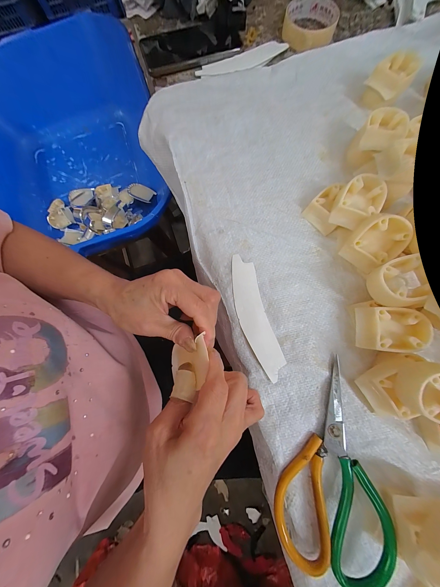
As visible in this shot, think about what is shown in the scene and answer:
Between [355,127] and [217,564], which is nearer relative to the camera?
[355,127]

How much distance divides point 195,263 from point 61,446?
0.227 m

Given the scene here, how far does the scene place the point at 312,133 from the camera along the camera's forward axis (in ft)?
0.983

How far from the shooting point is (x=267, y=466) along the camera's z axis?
231 millimetres

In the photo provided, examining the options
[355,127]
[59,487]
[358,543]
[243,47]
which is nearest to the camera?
[59,487]

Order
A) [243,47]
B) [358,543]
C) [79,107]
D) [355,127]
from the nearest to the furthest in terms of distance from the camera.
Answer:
[358,543], [355,127], [243,47], [79,107]

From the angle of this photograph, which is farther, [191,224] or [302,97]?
[302,97]

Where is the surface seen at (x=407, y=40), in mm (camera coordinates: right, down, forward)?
(306, -411, 326)

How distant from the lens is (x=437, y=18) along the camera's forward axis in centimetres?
33.4

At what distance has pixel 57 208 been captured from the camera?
56.4cm

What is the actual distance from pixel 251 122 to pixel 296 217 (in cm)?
16.9

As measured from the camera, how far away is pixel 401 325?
0.215m

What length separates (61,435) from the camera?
6.39 inches

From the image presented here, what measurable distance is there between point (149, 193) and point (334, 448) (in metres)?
0.621

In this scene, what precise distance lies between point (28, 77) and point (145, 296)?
0.840 metres

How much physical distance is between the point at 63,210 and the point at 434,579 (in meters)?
0.848

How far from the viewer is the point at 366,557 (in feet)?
0.640

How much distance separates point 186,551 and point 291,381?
106.4 cm

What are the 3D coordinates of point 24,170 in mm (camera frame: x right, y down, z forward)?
(-573, -360, 588)

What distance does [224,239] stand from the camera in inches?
10.64

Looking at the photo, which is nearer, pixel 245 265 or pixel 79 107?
pixel 245 265

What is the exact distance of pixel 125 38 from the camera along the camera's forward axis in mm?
461

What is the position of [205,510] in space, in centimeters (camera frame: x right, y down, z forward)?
(-5.9, 86.8, 80.5)
